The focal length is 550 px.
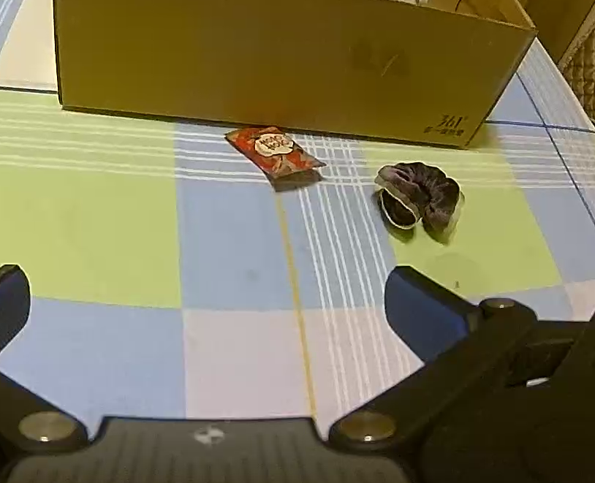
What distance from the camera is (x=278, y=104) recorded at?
15.30 inches

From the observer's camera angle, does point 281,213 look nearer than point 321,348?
No

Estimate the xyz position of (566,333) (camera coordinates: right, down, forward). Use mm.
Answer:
(50, 19, 92)

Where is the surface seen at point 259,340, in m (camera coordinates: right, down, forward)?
(-0.021, 0.058, 0.318)

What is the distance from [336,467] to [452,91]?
38.1cm

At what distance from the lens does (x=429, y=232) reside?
1.313 feet

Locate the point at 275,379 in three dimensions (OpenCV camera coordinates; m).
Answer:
(-0.010, 0.080, 0.308)

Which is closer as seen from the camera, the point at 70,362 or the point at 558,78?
the point at 70,362

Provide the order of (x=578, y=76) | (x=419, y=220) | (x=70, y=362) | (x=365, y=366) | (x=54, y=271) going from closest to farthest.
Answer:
1. (x=70, y=362)
2. (x=54, y=271)
3. (x=365, y=366)
4. (x=419, y=220)
5. (x=578, y=76)

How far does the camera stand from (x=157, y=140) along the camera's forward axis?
0.379 meters

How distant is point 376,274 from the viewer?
36.8cm

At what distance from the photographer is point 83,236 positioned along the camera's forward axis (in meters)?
0.320

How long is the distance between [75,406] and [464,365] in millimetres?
240

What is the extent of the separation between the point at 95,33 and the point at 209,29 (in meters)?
0.074

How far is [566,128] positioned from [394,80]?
0.269m

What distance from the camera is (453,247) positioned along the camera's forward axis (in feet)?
1.309

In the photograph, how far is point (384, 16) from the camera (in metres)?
0.327

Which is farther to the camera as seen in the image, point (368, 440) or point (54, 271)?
point (54, 271)

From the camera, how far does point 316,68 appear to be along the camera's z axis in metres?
0.361

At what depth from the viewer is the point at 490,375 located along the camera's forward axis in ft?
0.267

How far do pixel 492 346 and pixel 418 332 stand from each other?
4.0 cm

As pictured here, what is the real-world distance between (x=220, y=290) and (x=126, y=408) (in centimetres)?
9.3

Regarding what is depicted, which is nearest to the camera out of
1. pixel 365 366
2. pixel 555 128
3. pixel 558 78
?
pixel 365 366
